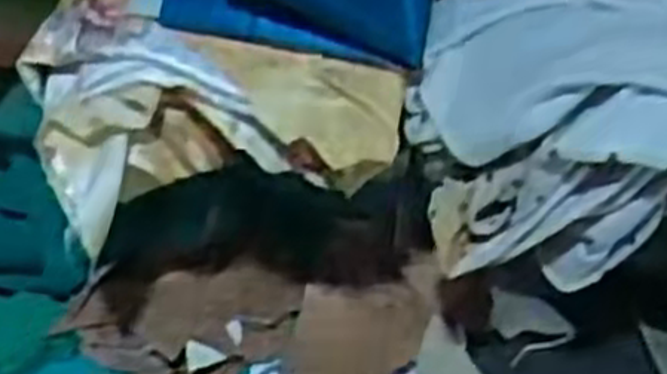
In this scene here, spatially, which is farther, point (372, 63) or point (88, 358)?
point (88, 358)

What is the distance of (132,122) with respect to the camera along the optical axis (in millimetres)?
722

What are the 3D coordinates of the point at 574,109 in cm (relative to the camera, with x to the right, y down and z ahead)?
(14.5, -4.7, 68.1)

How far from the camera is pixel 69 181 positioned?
72.0 centimetres

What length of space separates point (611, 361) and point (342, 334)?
0.736ft

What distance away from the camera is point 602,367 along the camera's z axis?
93.1 cm

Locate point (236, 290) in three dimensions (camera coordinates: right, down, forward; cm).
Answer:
(-8.1, 8.7, 94.8)

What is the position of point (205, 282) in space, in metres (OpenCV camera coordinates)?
(-0.107, 0.081, 0.946)

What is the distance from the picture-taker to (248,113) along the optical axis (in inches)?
28.17

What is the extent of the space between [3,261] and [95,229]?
27.5 centimetres

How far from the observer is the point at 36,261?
37.78 inches

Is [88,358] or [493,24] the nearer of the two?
[493,24]

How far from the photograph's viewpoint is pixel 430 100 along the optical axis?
72.2 centimetres

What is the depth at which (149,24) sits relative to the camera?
720 millimetres

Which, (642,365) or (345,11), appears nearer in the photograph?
(345,11)

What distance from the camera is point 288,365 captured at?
929 millimetres

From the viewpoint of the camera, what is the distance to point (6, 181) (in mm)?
1024

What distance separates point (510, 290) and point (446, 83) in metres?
0.284

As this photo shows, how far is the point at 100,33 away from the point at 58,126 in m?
0.067

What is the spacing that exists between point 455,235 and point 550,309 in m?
0.241

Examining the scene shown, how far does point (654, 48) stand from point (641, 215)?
11.1cm
